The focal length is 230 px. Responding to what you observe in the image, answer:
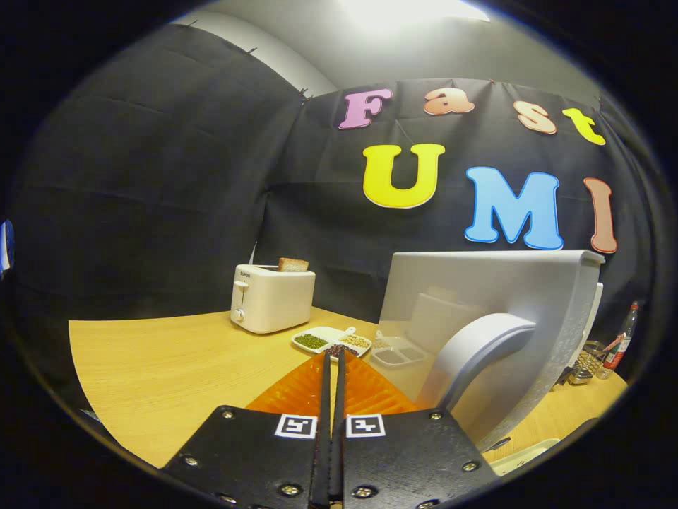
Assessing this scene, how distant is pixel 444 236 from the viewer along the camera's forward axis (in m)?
0.664

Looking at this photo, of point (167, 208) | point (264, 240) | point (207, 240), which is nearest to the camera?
point (167, 208)

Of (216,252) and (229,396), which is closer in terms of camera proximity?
(229,396)

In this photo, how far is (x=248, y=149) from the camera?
0.843 metres

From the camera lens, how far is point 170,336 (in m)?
0.362

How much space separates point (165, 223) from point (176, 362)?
23.12 inches

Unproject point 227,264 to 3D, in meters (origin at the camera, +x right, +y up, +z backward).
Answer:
(-0.450, -0.041, -0.860)

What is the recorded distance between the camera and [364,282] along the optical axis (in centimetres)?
77.4

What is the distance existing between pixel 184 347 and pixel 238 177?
0.763 meters

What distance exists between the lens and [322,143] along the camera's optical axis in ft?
3.061

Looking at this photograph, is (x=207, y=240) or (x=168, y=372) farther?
(x=207, y=240)

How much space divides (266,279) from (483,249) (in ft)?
1.984

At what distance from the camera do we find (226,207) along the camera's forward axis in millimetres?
822

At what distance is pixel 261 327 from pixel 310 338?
0.113m

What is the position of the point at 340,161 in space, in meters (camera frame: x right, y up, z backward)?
(0.007, 0.435, -0.875)

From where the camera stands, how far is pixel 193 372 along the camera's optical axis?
0.270 meters

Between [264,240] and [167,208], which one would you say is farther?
[264,240]

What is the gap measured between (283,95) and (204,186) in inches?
28.77

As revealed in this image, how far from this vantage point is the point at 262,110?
2.764 feet

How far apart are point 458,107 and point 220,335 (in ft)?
3.907

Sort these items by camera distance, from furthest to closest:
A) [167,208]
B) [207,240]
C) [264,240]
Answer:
1. [264,240]
2. [207,240]
3. [167,208]

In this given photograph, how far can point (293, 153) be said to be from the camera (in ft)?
3.163

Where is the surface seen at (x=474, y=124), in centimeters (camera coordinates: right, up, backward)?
(51.1, 57.4, -62.5)
